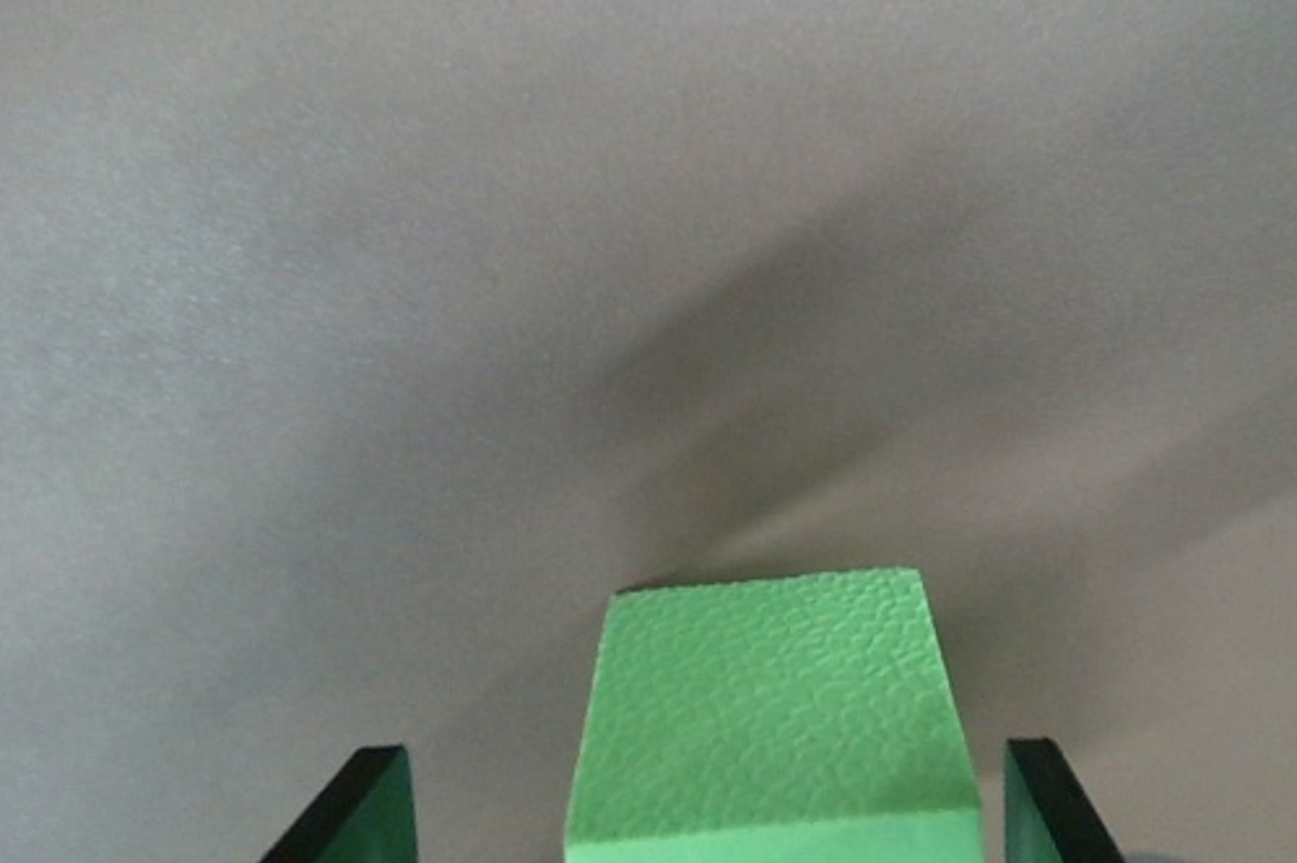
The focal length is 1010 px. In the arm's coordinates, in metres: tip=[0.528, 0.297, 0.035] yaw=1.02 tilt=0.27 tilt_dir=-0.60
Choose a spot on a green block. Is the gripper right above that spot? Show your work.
Green block: at (775, 825)
Spot straight below the gripper: (712, 754)
Gap right in the picture ≈ 0.010 m
Gap up in the picture ≈ 0.010 m (measured parallel to the ground, though from here the point appears below the landing spot)
Picture right, in the arm's axes = (cos(yaw), sin(yaw)) = (cos(1.02), sin(1.02)) = (0.523, 0.852)
Picture up, in the arm's axes = (-sin(yaw), cos(yaw)) = (-0.852, 0.523)
Move = gap right × picture right + gap up × picture up = 0.010 × (0.523, 0.852) + 0.010 × (-0.852, 0.523) = (-0.003, 0.014) m
Target = tip + move = (0.528, 0.297) + (-0.003, 0.014) = (0.525, 0.311) m
Length of the move = √((-0.003)² + 0.014²) = 0.014 m
Lined up (within 0.02 m)? 0.014 < 0.02, so yes
